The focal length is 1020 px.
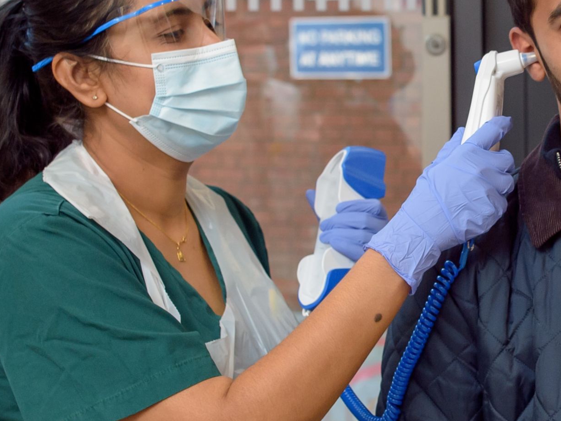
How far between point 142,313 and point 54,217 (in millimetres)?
192

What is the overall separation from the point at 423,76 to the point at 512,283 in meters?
1.09

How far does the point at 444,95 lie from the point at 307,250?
727 millimetres

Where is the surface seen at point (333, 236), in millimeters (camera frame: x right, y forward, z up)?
(89, 1725, -43)

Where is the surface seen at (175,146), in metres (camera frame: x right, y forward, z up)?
(-0.17, 1.71, 0.11)

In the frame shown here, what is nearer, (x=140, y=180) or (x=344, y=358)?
(x=344, y=358)

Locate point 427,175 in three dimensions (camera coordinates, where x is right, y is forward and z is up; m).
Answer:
(0.21, 1.46, 0.05)

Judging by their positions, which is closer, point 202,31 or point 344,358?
point 344,358

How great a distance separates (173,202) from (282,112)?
1.17 metres

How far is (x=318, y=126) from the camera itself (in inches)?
113

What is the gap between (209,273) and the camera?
1769 millimetres

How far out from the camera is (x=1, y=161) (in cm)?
183

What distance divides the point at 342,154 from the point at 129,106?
382 mm

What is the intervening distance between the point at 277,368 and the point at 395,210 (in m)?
1.44

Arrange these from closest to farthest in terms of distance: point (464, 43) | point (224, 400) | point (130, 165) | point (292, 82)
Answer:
point (224, 400)
point (130, 165)
point (464, 43)
point (292, 82)

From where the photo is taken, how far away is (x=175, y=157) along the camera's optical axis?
5.66 feet

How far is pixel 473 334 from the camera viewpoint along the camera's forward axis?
143cm

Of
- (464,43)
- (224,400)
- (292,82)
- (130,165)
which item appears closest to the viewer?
(224,400)

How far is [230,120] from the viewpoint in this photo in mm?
1746

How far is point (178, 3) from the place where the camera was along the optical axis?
1.68 m

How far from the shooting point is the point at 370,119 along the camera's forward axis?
2829mm

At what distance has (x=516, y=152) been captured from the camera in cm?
231

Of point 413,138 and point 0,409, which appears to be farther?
point 413,138
